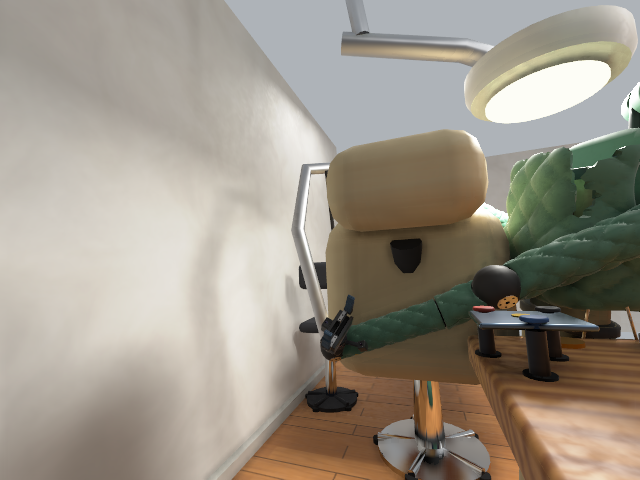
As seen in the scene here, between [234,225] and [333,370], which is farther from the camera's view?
[333,370]

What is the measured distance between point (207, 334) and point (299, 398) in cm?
131.0

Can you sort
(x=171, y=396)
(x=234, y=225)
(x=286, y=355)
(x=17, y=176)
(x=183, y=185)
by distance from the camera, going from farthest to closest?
1. (x=286, y=355)
2. (x=234, y=225)
3. (x=183, y=185)
4. (x=171, y=396)
5. (x=17, y=176)

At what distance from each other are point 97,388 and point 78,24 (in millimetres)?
1353

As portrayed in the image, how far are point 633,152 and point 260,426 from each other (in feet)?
7.546

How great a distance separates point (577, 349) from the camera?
64.8 centimetres

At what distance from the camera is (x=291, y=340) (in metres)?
2.532

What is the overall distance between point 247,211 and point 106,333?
44.86 inches

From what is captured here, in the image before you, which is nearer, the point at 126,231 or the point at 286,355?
the point at 126,231

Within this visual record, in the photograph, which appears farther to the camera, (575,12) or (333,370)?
(333,370)

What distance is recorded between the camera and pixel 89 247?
1.059m

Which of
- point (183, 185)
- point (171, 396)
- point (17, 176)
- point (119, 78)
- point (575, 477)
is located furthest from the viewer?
point (183, 185)

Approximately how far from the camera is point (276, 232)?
2422 millimetres

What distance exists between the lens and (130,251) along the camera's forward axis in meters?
1.205

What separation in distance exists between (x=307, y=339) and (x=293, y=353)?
33.1 centimetres

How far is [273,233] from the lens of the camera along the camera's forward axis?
237.2 centimetres

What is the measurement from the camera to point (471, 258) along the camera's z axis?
34.48 inches

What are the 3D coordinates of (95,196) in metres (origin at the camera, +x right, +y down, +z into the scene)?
(-0.851, -0.165, 1.092)

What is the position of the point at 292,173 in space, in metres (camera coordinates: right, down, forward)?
(-0.270, -0.652, 2.824)

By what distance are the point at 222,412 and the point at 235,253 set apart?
928mm

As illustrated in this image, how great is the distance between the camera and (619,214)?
2.292 feet

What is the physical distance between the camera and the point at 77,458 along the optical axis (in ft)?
3.196

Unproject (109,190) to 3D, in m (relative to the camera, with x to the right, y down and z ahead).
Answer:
(-0.835, -0.196, 1.143)
